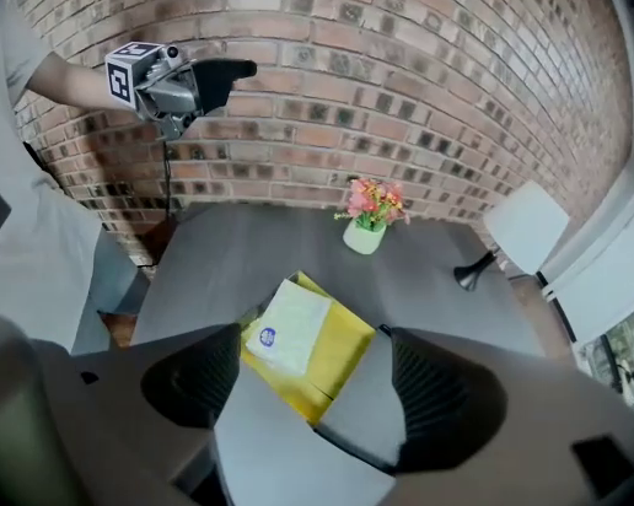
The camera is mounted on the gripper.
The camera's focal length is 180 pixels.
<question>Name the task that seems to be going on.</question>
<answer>Handling a yellow and white package</answer>
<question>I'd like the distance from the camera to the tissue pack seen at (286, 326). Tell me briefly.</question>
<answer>The tissue pack seen at (286, 326) sits about 27.9 cm away.</answer>
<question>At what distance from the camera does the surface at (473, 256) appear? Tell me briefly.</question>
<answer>About 63.5 cm.</answer>
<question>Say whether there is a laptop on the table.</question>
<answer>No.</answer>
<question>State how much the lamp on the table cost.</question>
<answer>Can't tell from the photo.</answer>
